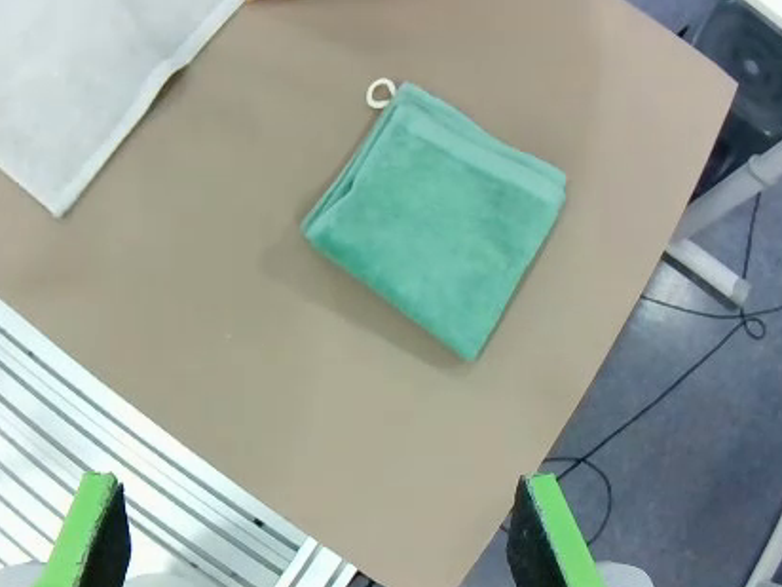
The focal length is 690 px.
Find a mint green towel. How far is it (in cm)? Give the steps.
Pixel: (439, 215)
Edge pixels: (355, 152), (523, 273)
Size in the image = √((523 − 355)² + (273 − 152)²) = 207 px
Actual size ≈ 17.3 cm
Depth = focal length × actual size ÷ size in the image = 690 × 17.3 ÷ 207 = 57.7 cm
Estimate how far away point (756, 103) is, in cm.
109.1
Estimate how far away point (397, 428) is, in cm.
54.5
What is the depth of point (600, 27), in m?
0.619
